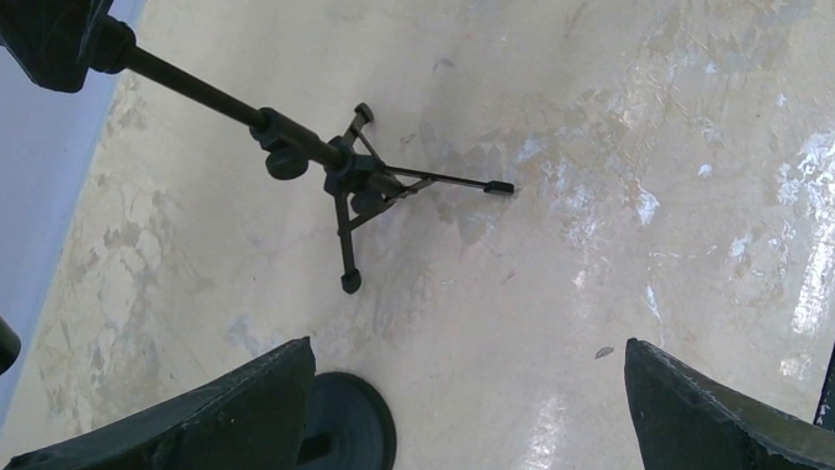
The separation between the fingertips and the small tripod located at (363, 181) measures 23.9 centimetres.
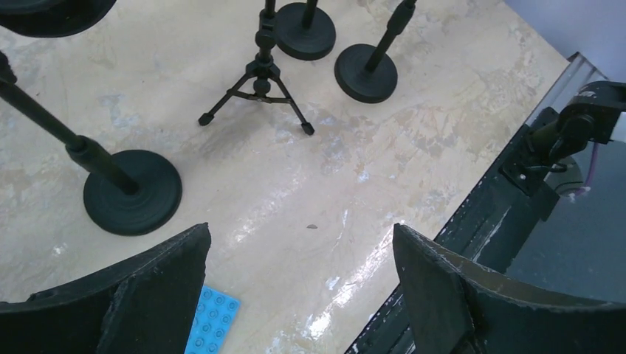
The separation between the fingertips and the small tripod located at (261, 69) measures 29.2 centimetres.
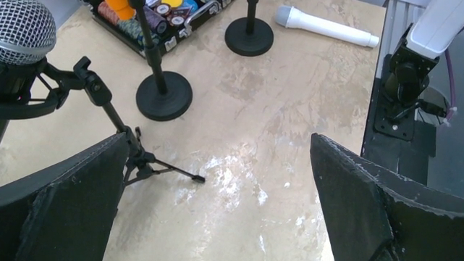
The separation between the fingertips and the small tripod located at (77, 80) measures 19.4 centimetres.
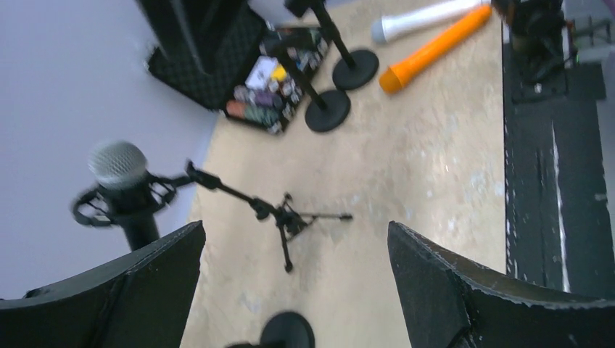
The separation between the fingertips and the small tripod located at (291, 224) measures 39.8 centimetres.
